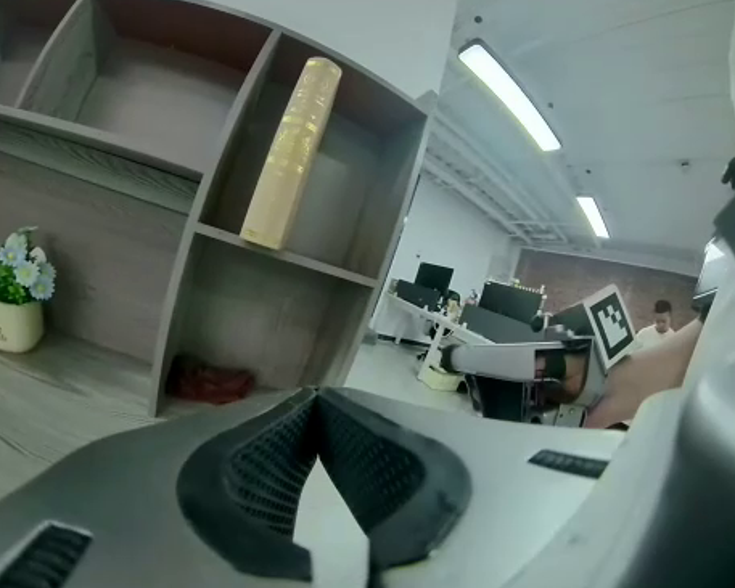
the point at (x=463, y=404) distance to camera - 2.670 m
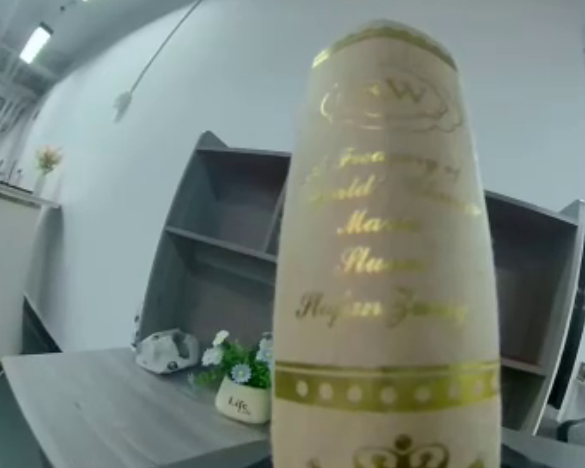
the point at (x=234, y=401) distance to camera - 0.486 m
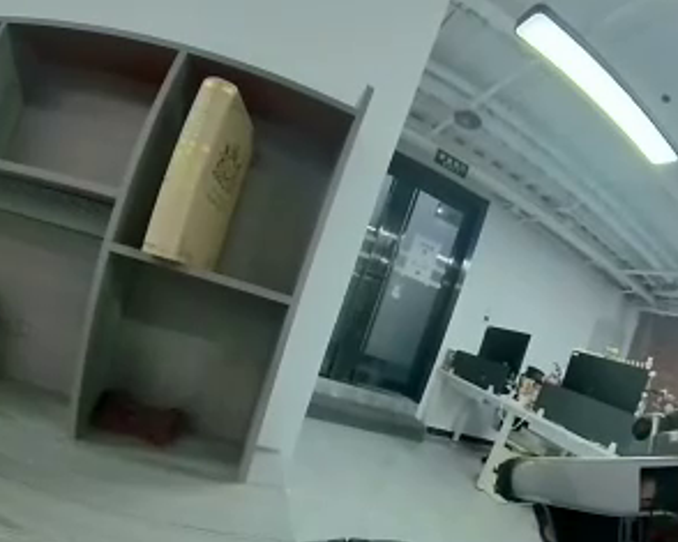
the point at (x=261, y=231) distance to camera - 0.593 m
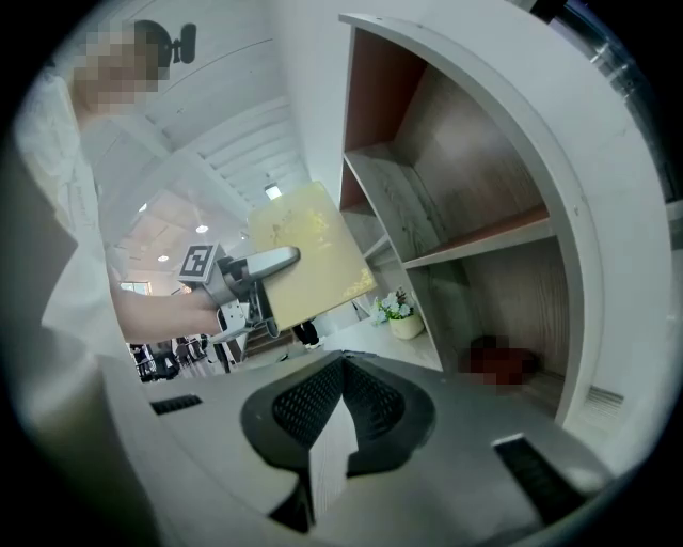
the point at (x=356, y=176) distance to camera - 0.309 m
